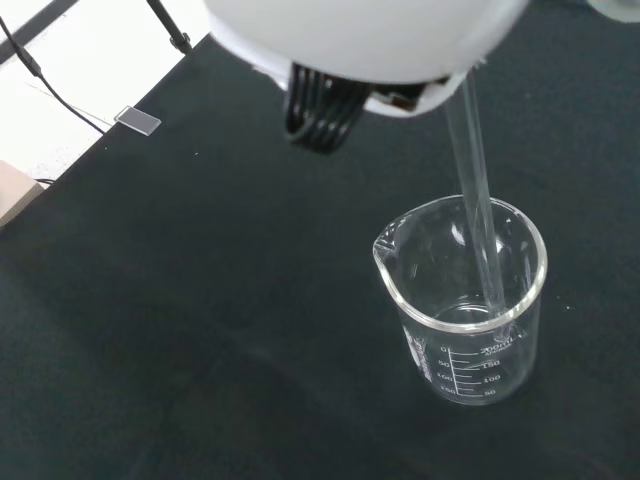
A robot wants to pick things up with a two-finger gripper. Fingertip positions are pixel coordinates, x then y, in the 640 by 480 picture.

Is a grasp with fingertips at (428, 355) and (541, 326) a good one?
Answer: No

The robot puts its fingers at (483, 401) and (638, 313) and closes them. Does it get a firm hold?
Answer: No

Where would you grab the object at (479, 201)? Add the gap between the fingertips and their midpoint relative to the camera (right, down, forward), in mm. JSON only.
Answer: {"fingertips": [[364, 299], [564, 281]], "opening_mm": 90, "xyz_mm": [63, 23, 282]}

